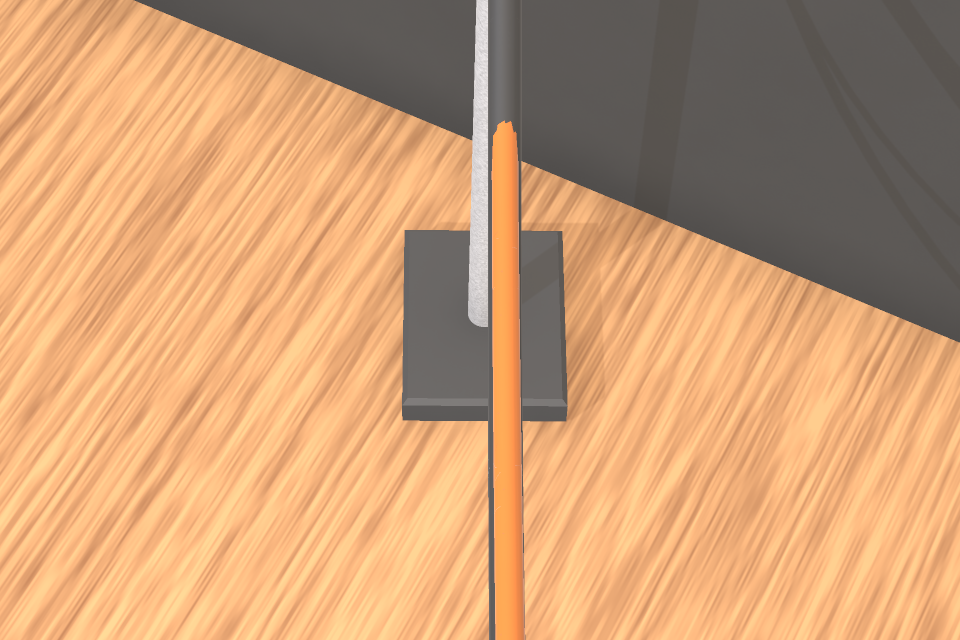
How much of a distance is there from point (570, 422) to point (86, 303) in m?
0.192

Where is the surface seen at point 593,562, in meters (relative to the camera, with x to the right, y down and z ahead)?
(0.041, 0.088, 0.857)

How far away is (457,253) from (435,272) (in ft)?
0.040

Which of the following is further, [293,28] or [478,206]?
[293,28]

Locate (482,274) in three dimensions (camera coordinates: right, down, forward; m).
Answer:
(0.001, -0.017, 0.864)

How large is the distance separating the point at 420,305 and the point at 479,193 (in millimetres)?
87

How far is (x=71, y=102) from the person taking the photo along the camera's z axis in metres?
0.966

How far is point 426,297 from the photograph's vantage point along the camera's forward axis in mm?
900

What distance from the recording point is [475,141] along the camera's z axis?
801 mm

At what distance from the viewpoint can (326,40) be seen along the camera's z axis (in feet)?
3.126

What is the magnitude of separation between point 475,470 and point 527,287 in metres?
0.075

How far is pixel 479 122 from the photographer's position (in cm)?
79.0

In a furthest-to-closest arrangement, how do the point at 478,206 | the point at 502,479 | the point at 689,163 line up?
the point at 689,163, the point at 478,206, the point at 502,479

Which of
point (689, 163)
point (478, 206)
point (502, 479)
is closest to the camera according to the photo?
point (502, 479)

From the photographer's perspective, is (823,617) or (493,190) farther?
(823,617)

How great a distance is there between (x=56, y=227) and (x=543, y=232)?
19.1 centimetres

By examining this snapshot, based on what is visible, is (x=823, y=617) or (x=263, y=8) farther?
(x=263, y=8)

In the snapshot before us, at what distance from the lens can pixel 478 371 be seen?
88.3cm

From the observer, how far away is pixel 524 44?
0.894 m

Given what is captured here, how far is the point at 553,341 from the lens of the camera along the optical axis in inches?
35.06

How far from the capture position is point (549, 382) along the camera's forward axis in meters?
0.881

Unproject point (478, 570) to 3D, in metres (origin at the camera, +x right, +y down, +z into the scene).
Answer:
(-0.001, 0.090, 0.855)

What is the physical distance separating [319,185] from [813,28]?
228mm
